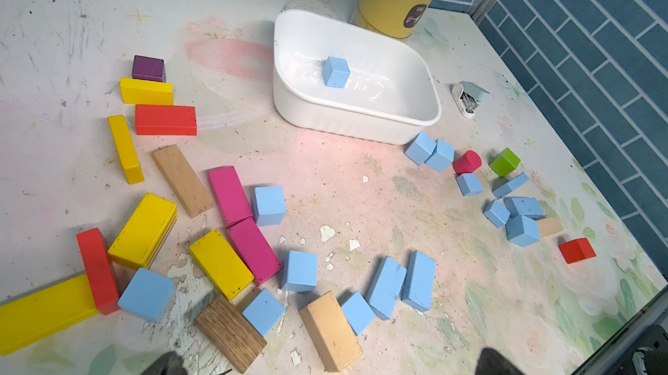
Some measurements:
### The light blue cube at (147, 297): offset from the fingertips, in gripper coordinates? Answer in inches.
5.6 inches left, 3.6 inches down, 4.3 inches forward

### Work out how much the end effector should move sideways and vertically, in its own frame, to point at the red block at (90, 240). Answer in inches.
7.4 inches left, 2.2 inches down

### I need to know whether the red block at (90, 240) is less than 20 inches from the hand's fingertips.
yes

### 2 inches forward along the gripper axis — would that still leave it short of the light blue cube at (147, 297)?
yes

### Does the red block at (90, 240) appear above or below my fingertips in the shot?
above

